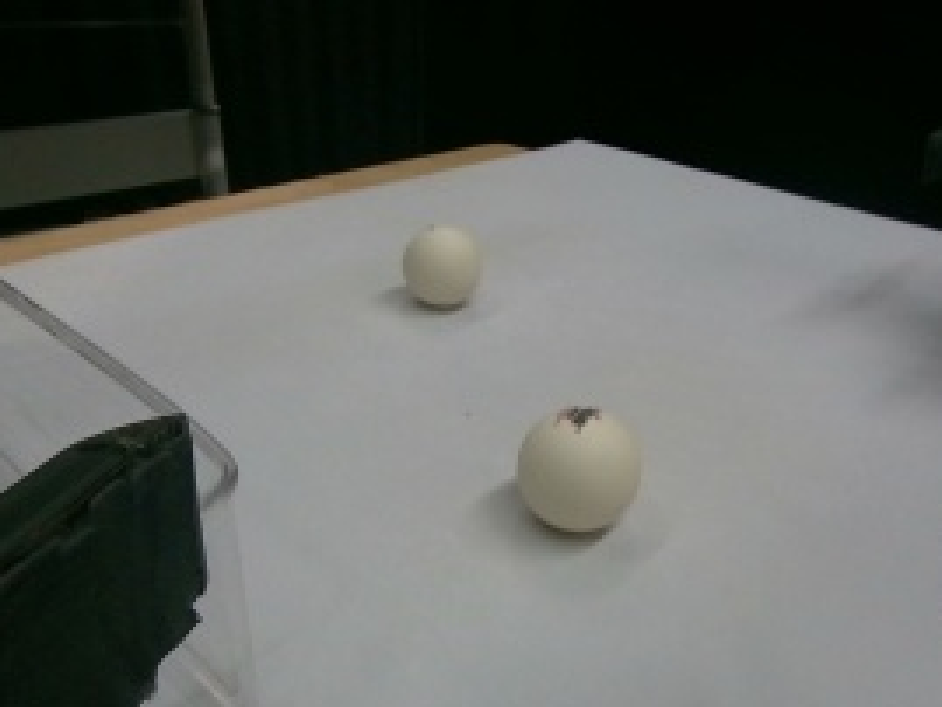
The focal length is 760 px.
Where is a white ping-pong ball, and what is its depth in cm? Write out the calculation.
Location: (579, 470)
Edge pixels: (579, 407), (579, 530)
Size in pixels = 530 - 407 = 123 px
Real size ≈ 3.8 cm
Distance = focal length · real size / size in pixels = 760 · 3.8 / 123 = 23.5 cm
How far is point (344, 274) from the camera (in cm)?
41.5
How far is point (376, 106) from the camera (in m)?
2.571
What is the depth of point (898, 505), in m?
0.276
